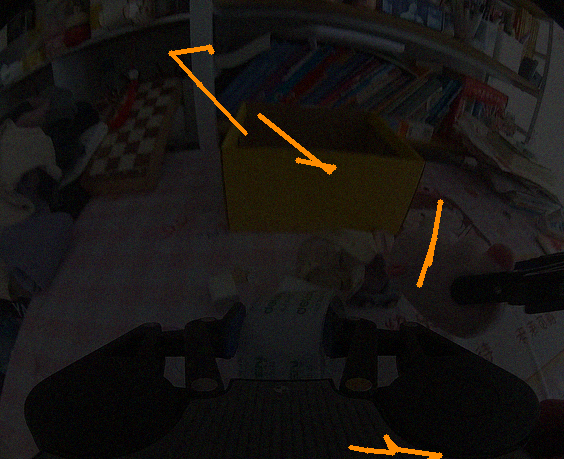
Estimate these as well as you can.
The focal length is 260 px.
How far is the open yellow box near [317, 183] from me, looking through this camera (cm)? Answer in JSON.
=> {"result_cm": 29.0}
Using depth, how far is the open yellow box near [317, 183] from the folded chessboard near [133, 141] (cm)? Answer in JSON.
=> {"result_cm": 33.6}
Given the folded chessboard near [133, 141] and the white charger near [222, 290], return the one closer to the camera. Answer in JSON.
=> {"result": "white charger"}
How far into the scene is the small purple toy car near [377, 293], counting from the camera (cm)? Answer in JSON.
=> {"result_cm": 25.3}
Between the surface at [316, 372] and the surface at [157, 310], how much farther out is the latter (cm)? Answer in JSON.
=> {"result_cm": 13.5}
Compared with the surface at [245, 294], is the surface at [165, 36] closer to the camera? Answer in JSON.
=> {"result": false}
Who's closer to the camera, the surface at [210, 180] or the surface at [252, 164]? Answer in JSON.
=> {"result": "surface at [252, 164]"}
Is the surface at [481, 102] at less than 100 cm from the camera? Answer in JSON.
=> {"result": true}
